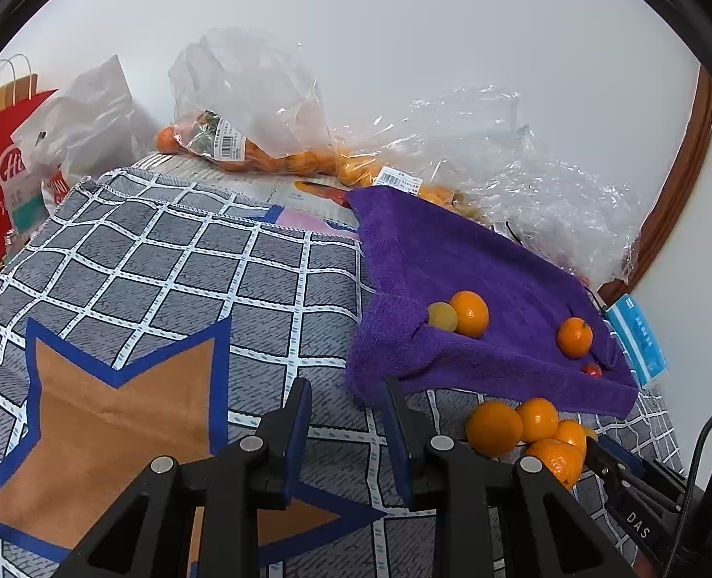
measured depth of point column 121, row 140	28.9 centimeters
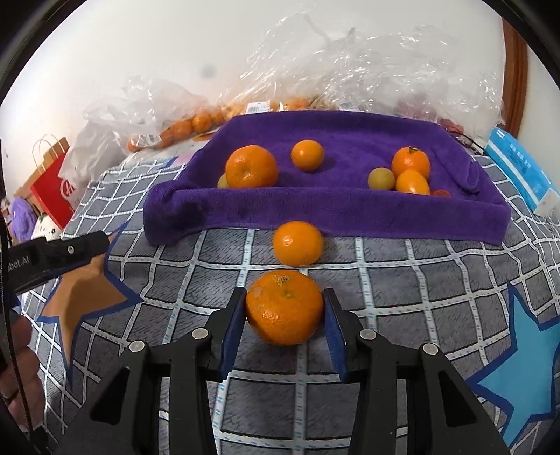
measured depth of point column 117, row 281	15.1 centimeters
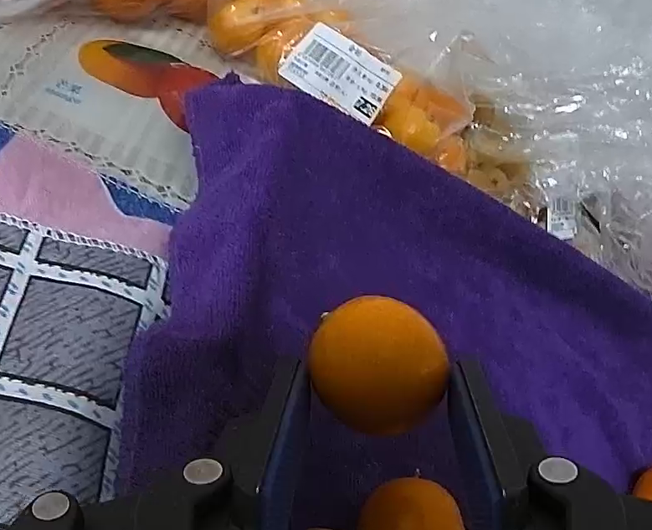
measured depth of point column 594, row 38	26.6 centimeters
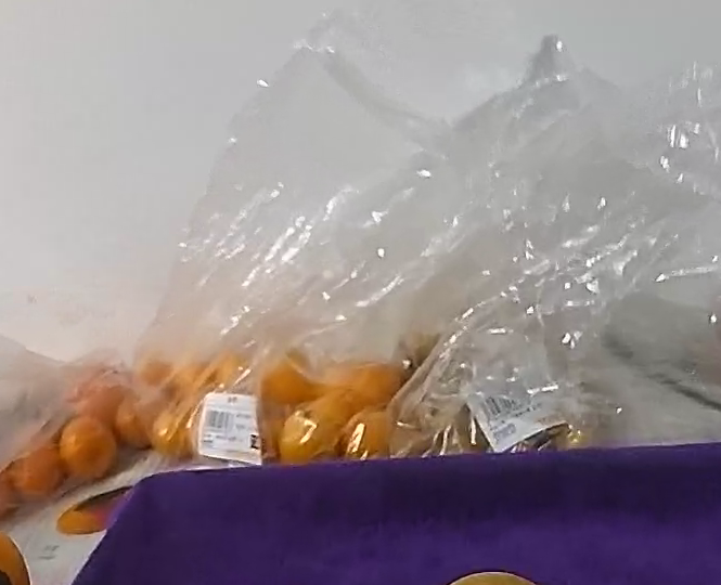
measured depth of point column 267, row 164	34.1 centimeters
